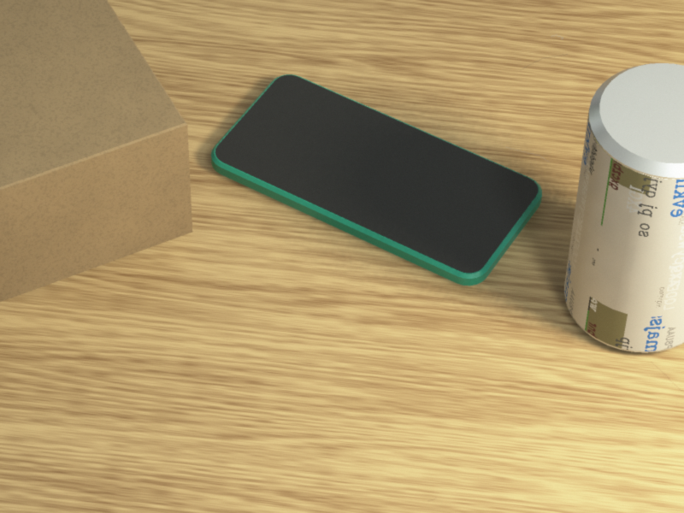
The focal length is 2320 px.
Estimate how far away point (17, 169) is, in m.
0.997
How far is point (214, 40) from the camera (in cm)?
115.6
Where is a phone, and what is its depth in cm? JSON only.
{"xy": [378, 179], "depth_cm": 108.5}
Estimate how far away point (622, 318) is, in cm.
101.1
